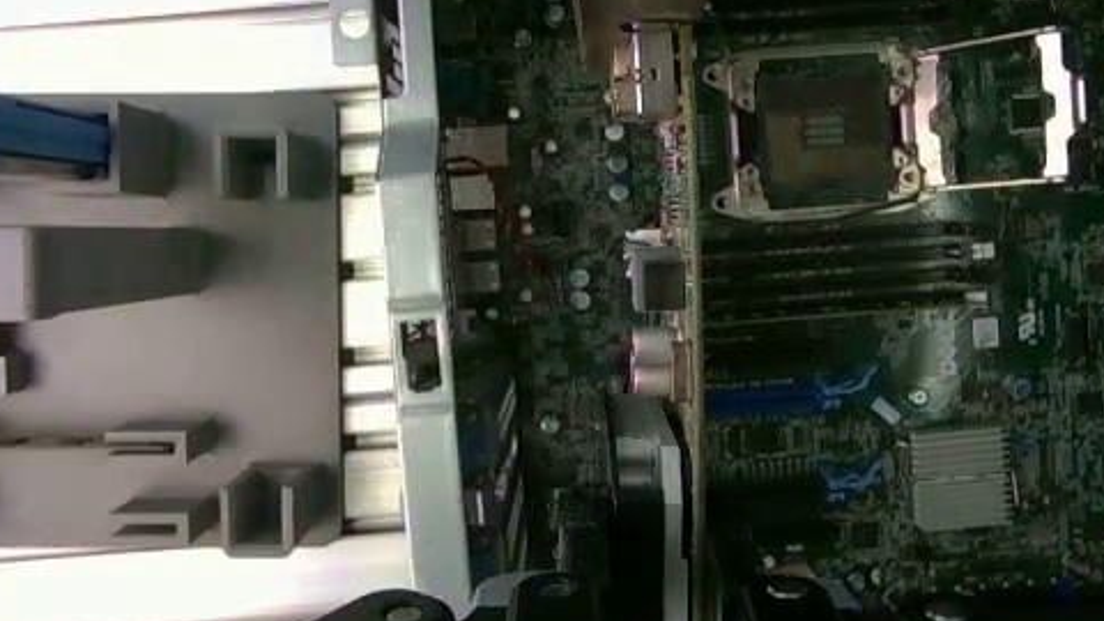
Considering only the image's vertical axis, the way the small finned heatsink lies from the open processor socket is down.
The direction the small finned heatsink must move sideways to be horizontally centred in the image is left.
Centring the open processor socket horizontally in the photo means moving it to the left.
